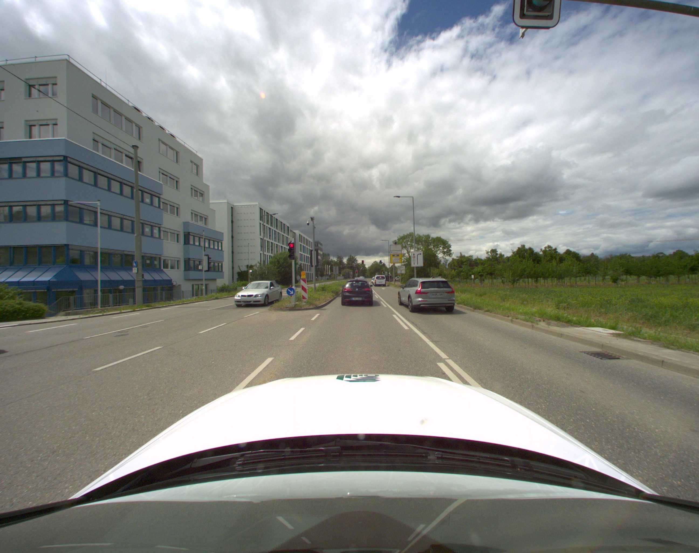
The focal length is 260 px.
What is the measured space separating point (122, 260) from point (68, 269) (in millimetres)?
5225

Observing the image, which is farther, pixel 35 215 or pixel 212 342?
pixel 35 215

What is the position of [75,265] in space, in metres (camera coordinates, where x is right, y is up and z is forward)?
(-24.03, 0.81, 22.57)

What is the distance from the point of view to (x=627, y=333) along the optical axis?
5.86 m

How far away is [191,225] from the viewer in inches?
1474

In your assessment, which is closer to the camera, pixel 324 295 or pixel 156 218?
pixel 324 295

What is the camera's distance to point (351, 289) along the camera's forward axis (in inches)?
535

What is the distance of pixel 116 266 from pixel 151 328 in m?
24.6

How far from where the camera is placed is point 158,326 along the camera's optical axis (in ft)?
30.1

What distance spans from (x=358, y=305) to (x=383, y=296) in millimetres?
6506

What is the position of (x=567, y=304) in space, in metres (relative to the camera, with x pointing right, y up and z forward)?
(12.78, -1.74, 15.69)

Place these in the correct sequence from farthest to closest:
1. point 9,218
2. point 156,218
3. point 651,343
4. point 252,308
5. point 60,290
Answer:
point 156,218, point 9,218, point 60,290, point 252,308, point 651,343

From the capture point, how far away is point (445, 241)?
2515 inches

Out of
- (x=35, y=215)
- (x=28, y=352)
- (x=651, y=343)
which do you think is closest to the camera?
(x=651, y=343)

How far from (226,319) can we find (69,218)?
77.2ft

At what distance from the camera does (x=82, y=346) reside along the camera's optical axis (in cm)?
649

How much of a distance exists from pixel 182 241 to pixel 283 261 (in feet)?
45.9

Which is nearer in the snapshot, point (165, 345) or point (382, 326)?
point (165, 345)

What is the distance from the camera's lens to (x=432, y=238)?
6851 cm

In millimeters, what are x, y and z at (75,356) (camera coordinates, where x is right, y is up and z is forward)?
(-5928, -1713, 5562)

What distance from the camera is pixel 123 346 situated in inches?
251

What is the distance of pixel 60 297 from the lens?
20776 mm

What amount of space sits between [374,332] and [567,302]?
49.0ft
